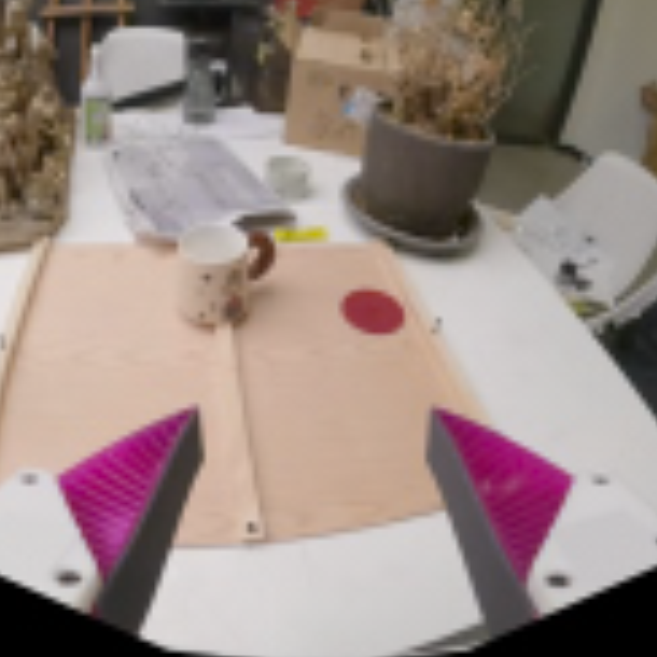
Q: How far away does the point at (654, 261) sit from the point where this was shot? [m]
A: 2.653 m
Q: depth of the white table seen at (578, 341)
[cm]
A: 69.6 cm
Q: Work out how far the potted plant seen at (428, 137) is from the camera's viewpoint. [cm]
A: 66.8 cm
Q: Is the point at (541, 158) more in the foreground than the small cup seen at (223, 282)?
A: no
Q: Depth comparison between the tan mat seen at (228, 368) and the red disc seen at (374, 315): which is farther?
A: the red disc
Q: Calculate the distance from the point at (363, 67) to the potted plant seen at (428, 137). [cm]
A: 35.9 cm
